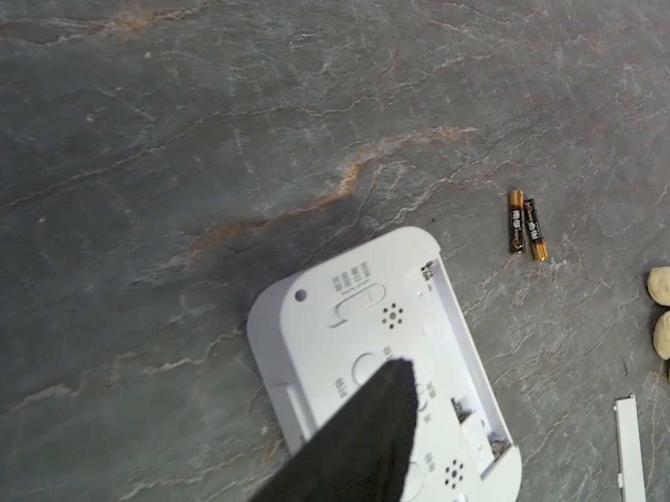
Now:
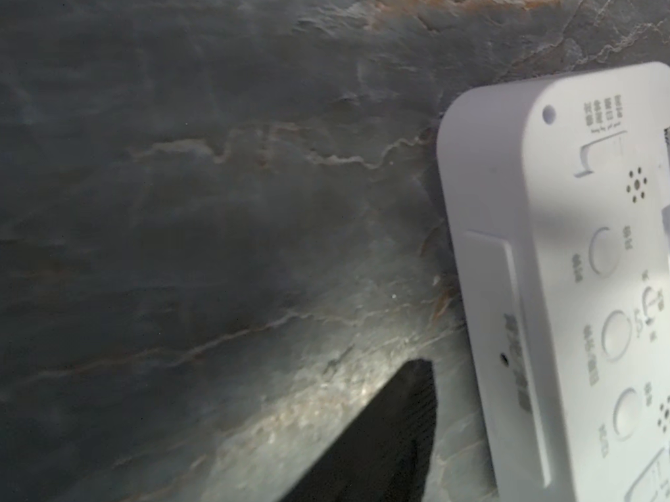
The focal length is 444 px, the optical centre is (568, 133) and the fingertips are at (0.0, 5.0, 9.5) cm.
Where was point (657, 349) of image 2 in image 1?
[434, 427]
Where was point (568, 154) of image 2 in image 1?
[322, 315]
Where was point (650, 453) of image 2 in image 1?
out of view
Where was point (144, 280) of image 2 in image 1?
[24, 491]
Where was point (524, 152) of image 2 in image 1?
[282, 325]
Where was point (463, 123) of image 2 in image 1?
[258, 313]
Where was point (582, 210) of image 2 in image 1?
[340, 348]
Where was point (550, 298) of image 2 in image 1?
[316, 415]
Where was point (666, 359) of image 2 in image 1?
[446, 433]
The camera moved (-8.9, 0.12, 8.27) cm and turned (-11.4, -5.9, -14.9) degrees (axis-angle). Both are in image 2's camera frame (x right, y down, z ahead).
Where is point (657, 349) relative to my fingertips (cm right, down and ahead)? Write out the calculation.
Match in image 1: (434, 427)
Lens distortion: small
Without the rotation = (434, 427) rotated by (11.4, 5.9, 14.9) degrees = (441, 276)
Shift in x = 441 - 657 = -216 px
Pixels from centre = 441 - 568 = -127 px
Depth = (focal length · move right - pixels from centre · move ahead) / shift = (444 · (-8.9) - (-127) · 8.27) / (-216) = (-3951.6 - (-1050.29)) / (-216) = -2901.31 / (-216) = 13.4 cm
Right of the camera ≈ 2.7 cm
Down from the camera ≈ 6.1 cm
Offset = (right, down, depth) - fingertips = (2.7, 6.1, 13.4) - (0.0, 5.0, 9.5) = (2.7, 1.1, 3.9) cm
Is that point where the fingertips would close? no
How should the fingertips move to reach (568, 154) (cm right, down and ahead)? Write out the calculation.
Match in image 1: (322, 315)
Lens distortion: small
Without the rotation = (322, 315) rotated by (11.4, 5.9, 14.9) degrees = (364, 157)
Shift in x = 364 - 568 = -204 px
Pixels from centre = 364 - 568 = -204 px
Depth = (focal length · move right - pixels from centre · move ahead) / shift = (444 · (-8.9) - (-204) · 8.27) / (-204) = (-3951.6 - (-1687.08)) / (-204) = -2264.52 / (-204) = 11.1 cm
Right of the camera = (x - centre x) · depth / focal length = (568 - 568) · 11.1 / 444 = 0.0 cm
Down from the camera = (y - centre y) · depth / focal length = (154 - 133) · 11.1 / 444 = 0.5 cm
Offset = (right, down, depth) - fingertips = (0.0, 0.5, 11.1) - (0.0, 5.0, 9.5) = (0.0, -4.5, 1.6) cm
Is that point where the fingertips would close? no
